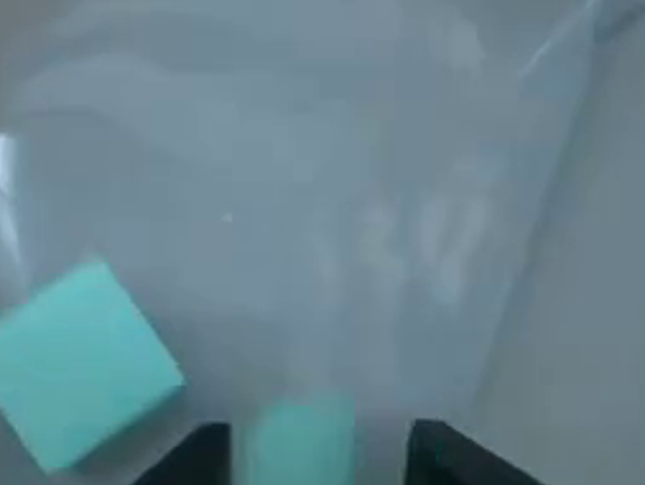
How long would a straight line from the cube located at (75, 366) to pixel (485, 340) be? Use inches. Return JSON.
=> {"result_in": 3.5}
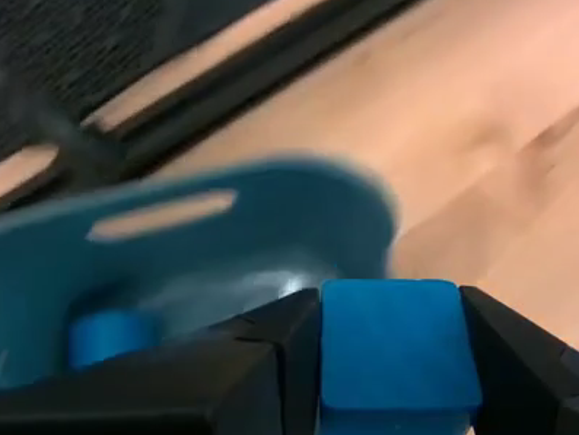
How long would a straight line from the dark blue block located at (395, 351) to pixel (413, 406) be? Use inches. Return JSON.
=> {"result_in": 0.4}
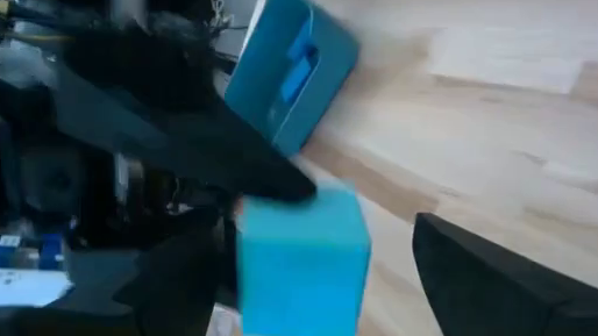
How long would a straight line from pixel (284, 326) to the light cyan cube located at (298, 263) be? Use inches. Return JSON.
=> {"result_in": 0.7}
